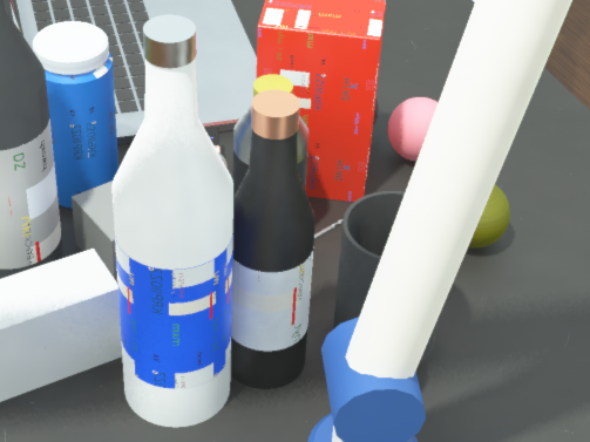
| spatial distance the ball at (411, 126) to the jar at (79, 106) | 0.290m. |
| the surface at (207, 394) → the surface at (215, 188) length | 0.174m. |
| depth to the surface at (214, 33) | 1.255m. |
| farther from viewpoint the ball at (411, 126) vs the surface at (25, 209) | The ball at (411, 126). |
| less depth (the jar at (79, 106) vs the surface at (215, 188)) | The surface at (215, 188). |
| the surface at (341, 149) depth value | 1.047m. |
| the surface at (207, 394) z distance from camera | 0.873m. |
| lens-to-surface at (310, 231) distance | 0.838m. |
